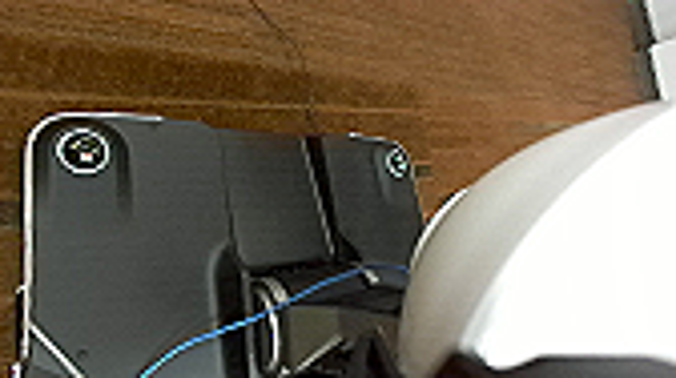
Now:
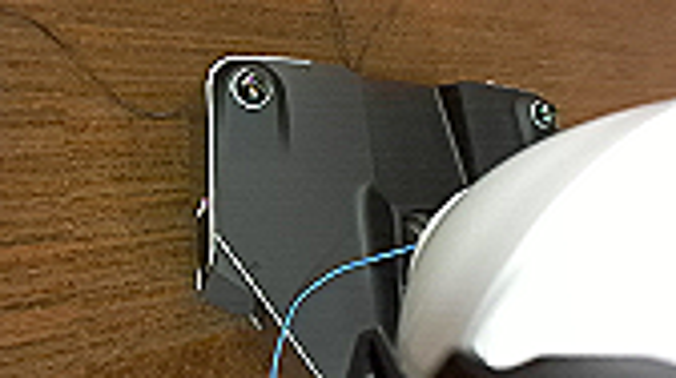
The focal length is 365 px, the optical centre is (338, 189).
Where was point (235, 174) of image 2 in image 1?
[59, 250]
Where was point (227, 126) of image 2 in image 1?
[51, 195]
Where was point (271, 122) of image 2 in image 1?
[109, 187]
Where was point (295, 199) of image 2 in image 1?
[135, 271]
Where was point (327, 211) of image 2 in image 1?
[173, 280]
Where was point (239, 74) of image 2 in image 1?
[68, 135]
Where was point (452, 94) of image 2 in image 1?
[316, 146]
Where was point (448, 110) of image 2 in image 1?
[313, 160]
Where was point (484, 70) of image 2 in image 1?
[358, 110]
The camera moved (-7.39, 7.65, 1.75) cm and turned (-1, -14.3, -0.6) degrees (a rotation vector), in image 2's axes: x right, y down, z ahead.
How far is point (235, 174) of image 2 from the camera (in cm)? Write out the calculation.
Same point in image 1: (59, 250)
Lens distortion: small
Corrected for the turn = (59, 250) rotated by (1, 14.3, 0.6) degrees = (182, 234)
Disparity in y = 234 - 174 = 60 px
Pixels from centre = 234 - 189 = 45 px
Depth = (focal length * move down - pixels from centre * move ahead) / disparity = (365 * 7.65 - 45 * 1.75) / 60 = (2792.25 - 78.75) / 60 = 2713.5 / 60 = 45.2 cm
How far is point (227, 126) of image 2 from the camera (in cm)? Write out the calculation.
Same point in image 1: (51, 195)
Lens distortion: small
Corrected for the turn = (51, 195) rotated by (1, 14.3, 0.6) degrees = (176, 186)
Disparity in y = 186 - 126 = 60 px
Pixels from centre = 186 - 189 = -3 px
Depth = (focal length * move down - pixels from centre * move ahead) / disparity = (365 * 7.65 - (-3) * 1.75) / 60 = (2792.25 - (-5.25)) / 60 = 2797.5 / 60 = 46.6 cm
